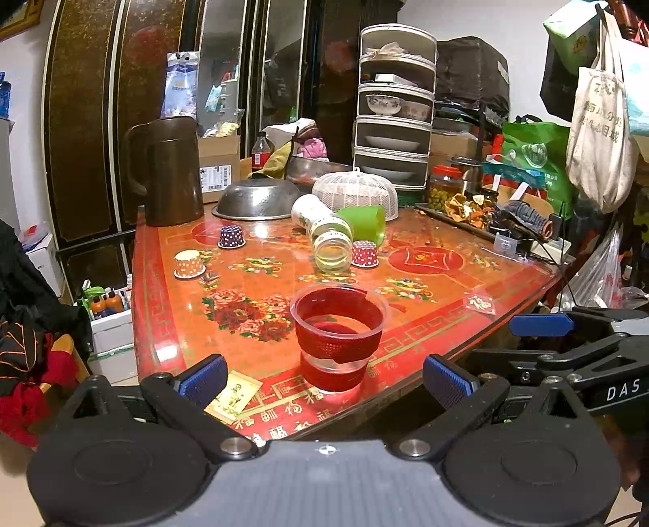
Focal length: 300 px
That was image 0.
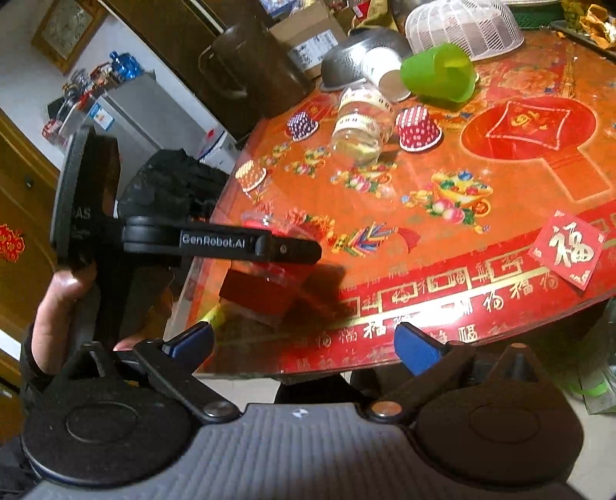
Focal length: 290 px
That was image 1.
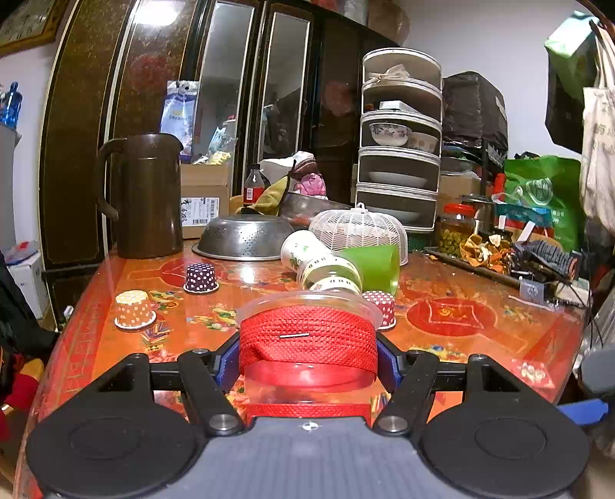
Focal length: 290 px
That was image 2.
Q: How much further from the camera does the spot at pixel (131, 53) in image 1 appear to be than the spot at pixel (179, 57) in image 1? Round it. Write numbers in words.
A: Thirty centimetres.
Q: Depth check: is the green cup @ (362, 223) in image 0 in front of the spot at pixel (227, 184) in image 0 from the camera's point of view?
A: Yes.
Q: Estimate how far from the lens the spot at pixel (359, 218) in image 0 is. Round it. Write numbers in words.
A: Fifty-three centimetres.
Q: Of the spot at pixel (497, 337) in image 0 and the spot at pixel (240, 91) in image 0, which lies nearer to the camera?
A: The spot at pixel (497, 337) in image 0.
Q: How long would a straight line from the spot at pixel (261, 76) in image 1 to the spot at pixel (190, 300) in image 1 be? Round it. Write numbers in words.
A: Fifty-two centimetres.
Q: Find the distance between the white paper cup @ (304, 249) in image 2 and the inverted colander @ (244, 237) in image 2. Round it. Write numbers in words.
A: Eighteen centimetres.
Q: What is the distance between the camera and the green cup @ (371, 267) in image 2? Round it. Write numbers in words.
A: Thirty-eight centimetres.
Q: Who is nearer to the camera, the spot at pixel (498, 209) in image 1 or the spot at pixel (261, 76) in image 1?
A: The spot at pixel (498, 209) in image 1.
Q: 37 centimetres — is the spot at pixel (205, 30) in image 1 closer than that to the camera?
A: No.
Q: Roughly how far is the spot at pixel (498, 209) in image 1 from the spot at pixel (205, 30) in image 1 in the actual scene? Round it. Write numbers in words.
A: One hundred thirty-three centimetres.
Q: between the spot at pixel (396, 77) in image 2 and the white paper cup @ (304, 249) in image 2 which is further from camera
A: The spot at pixel (396, 77) in image 2.
